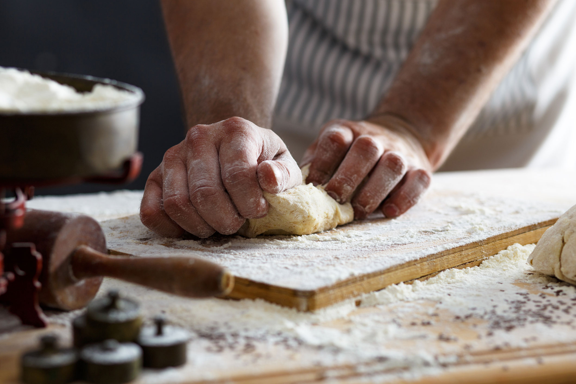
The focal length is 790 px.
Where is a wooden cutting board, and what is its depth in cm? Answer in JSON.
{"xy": [358, 246], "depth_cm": 55.4}
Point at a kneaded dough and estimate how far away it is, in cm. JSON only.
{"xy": [299, 212], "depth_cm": 57.2}
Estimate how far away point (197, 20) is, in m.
0.758
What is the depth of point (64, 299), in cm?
44.8
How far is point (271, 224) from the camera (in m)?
0.581
